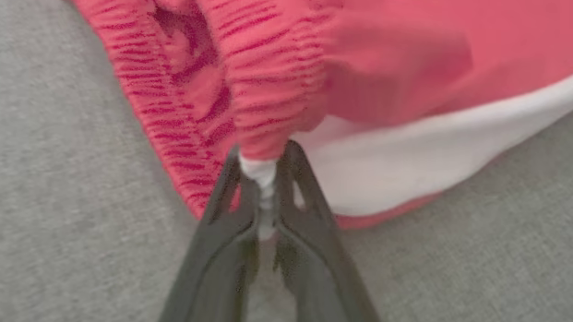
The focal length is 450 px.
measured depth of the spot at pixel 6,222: 12 cm
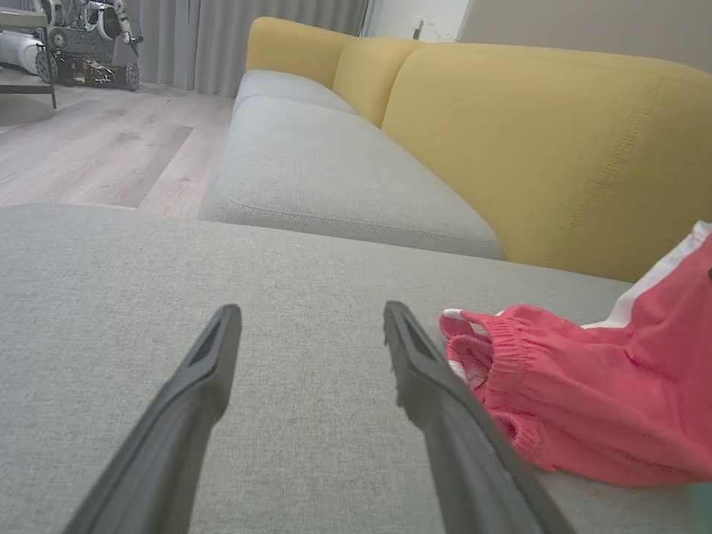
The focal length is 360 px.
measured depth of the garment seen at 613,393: 23 cm
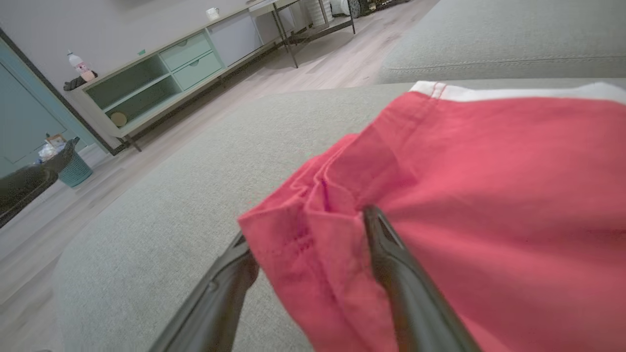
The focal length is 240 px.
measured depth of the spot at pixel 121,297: 21 cm
